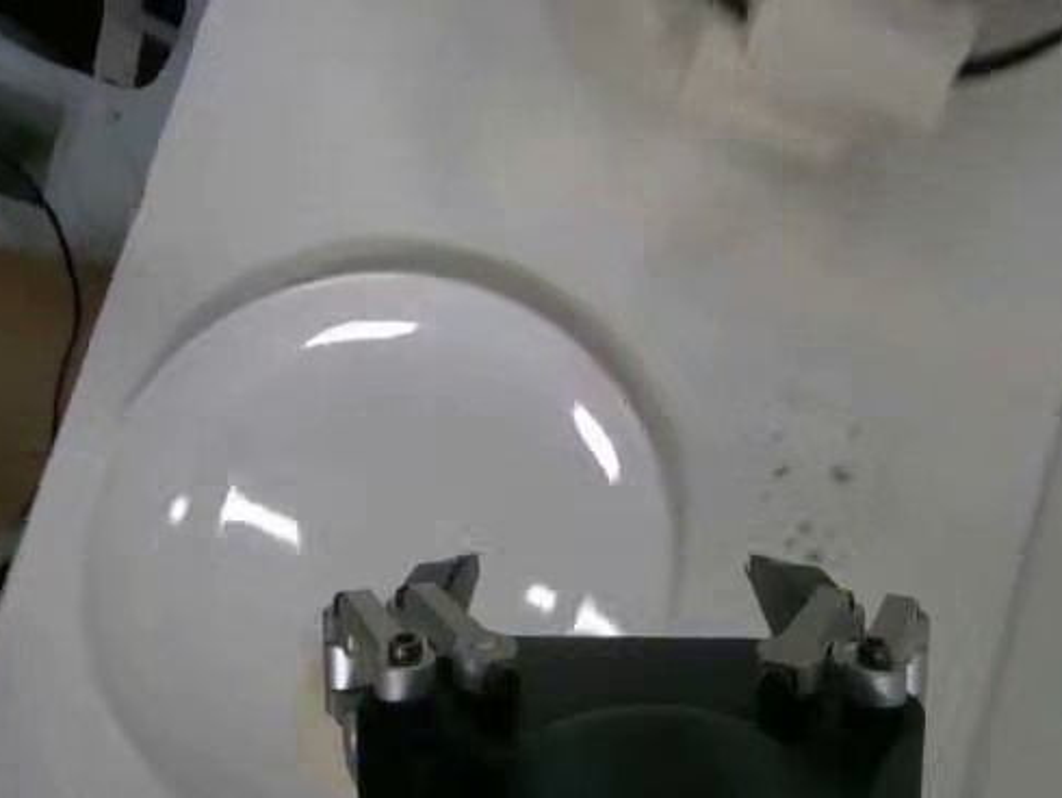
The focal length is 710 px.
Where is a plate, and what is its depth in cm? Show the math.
Position in the image: (384, 426)
Edge pixels: (92, 647), (619, 383)
Span in the image = √((619 − 92)² + (647 − 383)²) = 589 px
Real span ≈ 31.9 cm
Distance from the camera = focal length × real span / span in the image = 710 × 31.9 / 589 = 38.5 cm
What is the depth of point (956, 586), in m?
0.479
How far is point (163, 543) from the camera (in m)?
0.385
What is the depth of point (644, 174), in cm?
43.9
